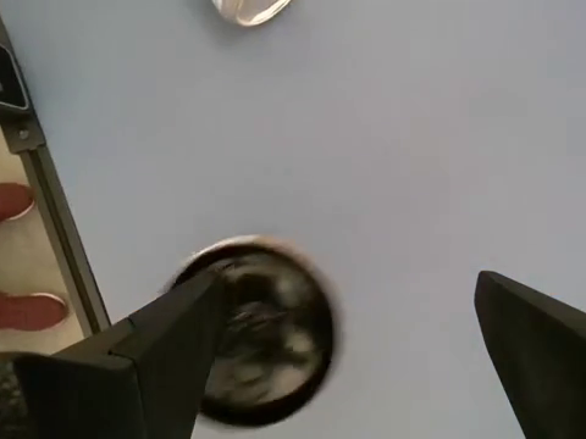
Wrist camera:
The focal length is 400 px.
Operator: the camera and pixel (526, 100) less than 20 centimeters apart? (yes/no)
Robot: No.
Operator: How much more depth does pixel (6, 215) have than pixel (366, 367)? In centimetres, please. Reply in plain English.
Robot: Relative to pixel (366, 367), pixel (6, 215) is further back by 85.0 centimeters.
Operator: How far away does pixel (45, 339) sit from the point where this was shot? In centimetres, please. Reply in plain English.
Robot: Pixel (45, 339) appears at a camera distance of 117.7 centimeters.
